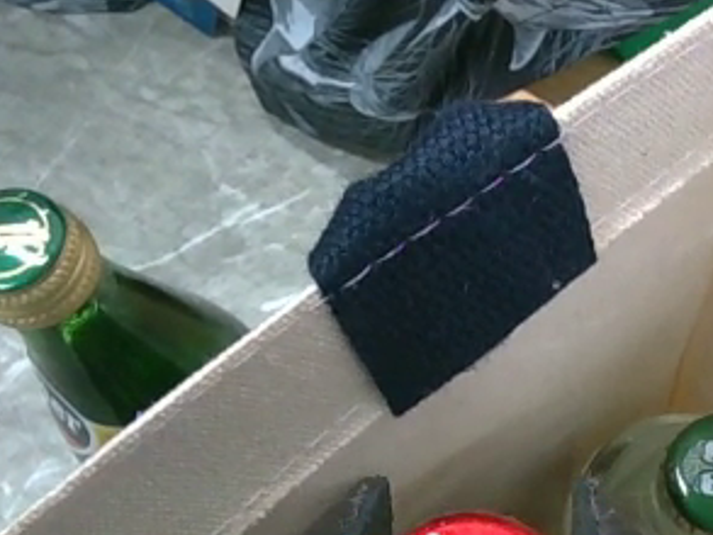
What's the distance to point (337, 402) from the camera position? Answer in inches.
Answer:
Around 5.2 in
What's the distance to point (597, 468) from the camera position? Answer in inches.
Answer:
Around 9.0 in
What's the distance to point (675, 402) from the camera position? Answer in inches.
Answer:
Around 10.6 in
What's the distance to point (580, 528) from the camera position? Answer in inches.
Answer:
Around 4.8 in
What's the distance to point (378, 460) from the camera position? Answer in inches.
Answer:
Around 5.8 in
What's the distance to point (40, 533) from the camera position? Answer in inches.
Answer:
Around 4.5 in
